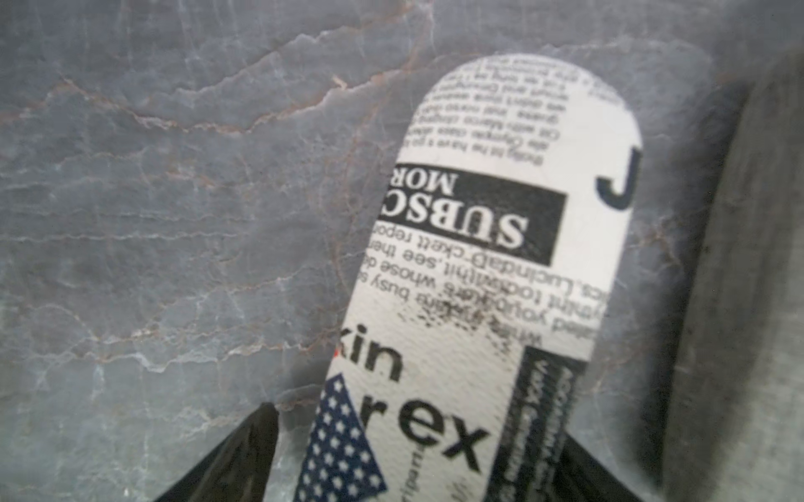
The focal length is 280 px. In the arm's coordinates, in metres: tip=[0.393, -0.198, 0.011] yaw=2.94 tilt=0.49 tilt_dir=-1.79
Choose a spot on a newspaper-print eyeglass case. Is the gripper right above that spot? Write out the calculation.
Newspaper-print eyeglass case: pixel (478, 283)
Going straight down, the gripper lands at: (399, 405)
Offset right in the picture ≈ 0.018 m
Offset up in the picture ≈ 0.043 m
Picture right, in the arm's axes = (cos(yaw), sin(yaw)) = (cos(2.94), sin(2.94)) = (-0.980, 0.200)
Picture up, in the arm's axes = (-sin(yaw), cos(yaw)) = (-0.200, -0.980)
Move = offset right × picture right + offset up × picture up = 0.018 × (-0.980, 0.200) + 0.043 × (-0.200, -0.980) = (-0.026, -0.039) m
New position = tip + move = (0.393, -0.198) + (-0.026, -0.039) = (0.367, -0.237) m
Length of the move = √((-0.026)² + (-0.039)²) = 0.047 m
Lined up (within 0.02 m)? 0.047 ≥ 0.02, so no
